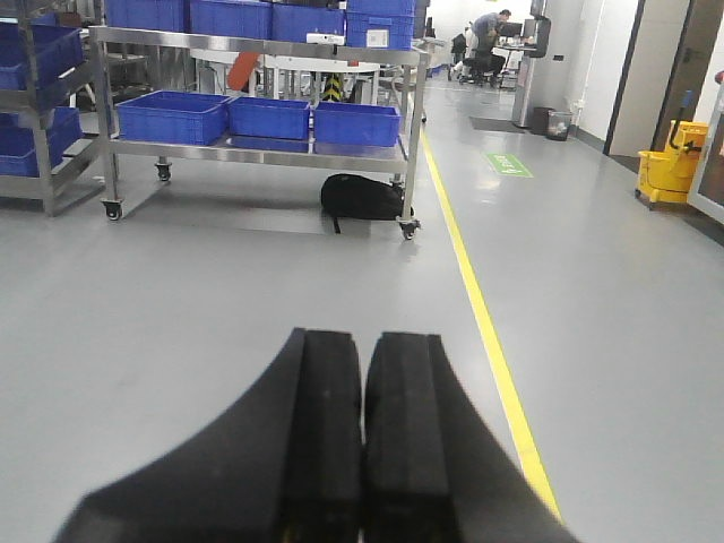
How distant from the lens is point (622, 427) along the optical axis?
1527 mm

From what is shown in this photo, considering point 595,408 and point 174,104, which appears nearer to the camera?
point 595,408

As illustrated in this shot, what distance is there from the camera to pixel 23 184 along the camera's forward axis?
8.309ft

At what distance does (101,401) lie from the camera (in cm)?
145.6

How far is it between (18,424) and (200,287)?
2.640ft

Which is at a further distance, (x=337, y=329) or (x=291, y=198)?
(x=291, y=198)

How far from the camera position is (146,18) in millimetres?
2356

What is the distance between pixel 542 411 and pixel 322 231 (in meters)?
1.43

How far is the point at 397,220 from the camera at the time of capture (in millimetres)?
2635

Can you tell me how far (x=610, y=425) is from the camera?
5.016 ft

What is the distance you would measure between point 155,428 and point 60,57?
1974mm

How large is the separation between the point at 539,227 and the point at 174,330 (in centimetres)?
202.2

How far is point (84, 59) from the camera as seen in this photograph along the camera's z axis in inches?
112.84

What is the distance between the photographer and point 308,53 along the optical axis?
2.40 metres

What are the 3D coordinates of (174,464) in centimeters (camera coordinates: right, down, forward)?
(-2.3, 2.7, 7.1)

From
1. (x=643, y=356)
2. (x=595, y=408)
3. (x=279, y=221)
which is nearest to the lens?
(x=595, y=408)

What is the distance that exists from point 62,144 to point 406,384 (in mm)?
3124

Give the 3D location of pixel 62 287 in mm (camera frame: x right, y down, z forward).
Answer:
(-1023, 142, 1989)

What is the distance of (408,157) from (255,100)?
1.02 meters

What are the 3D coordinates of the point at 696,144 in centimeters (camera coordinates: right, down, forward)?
(207.1, -62.5, 341.6)

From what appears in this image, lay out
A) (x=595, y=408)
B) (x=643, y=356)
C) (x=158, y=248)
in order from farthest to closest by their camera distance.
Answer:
(x=158, y=248), (x=643, y=356), (x=595, y=408)

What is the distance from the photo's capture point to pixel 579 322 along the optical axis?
2.06m
